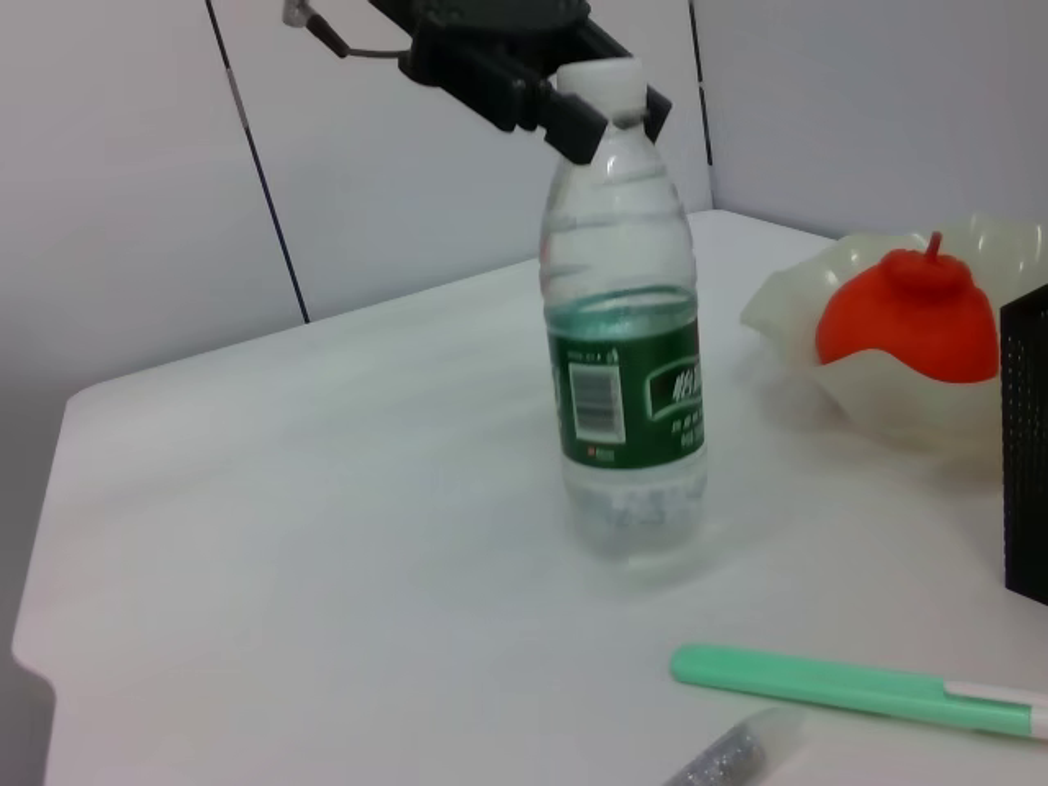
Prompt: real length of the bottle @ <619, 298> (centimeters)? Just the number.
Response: 20.9

